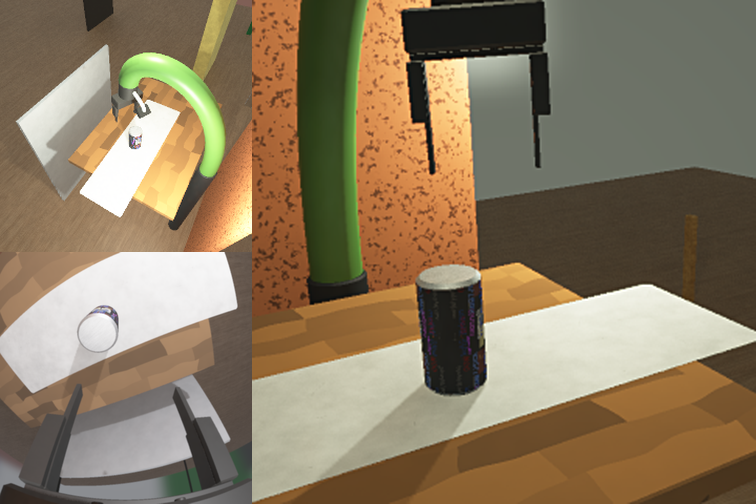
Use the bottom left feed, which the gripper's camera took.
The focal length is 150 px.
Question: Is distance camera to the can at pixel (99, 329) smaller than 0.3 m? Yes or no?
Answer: yes

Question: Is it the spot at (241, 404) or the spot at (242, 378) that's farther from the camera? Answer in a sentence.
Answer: Of the pair the spot at (241, 404) and the spot at (242, 378), the one farther out is the spot at (241, 404).

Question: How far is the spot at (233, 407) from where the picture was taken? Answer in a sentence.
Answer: The camera is separated from the spot at (233, 407) by 1.938 m.

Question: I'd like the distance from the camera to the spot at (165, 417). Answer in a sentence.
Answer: The distance between the lens and the spot at (165, 417) is 0.652 m.

